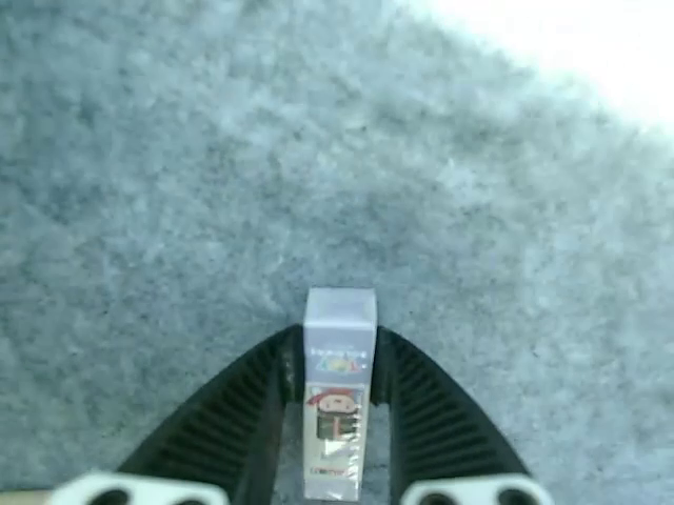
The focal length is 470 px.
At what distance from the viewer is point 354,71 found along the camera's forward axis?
0.307 feet

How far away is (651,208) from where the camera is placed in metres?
0.105

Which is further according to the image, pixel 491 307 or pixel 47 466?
pixel 47 466

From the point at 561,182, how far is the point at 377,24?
0.051 m

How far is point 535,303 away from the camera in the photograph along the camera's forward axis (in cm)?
11.6

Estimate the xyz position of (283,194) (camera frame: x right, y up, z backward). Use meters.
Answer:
(-0.014, 0.013, -0.106)

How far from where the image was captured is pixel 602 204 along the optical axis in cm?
10.4

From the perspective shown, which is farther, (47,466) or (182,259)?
(47,466)

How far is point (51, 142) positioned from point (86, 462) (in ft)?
0.335

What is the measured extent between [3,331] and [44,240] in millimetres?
34

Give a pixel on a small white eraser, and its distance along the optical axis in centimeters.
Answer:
(337,390), 11.5 centimeters

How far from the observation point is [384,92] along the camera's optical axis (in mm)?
95

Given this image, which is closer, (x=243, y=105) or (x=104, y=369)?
(x=243, y=105)

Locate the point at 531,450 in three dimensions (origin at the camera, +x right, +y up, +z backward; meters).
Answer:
(0.054, -0.058, -0.140)

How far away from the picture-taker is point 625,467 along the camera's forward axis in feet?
0.466

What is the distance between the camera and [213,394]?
0.096m

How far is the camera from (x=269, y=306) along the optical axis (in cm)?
11.9

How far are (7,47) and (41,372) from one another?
0.085 metres
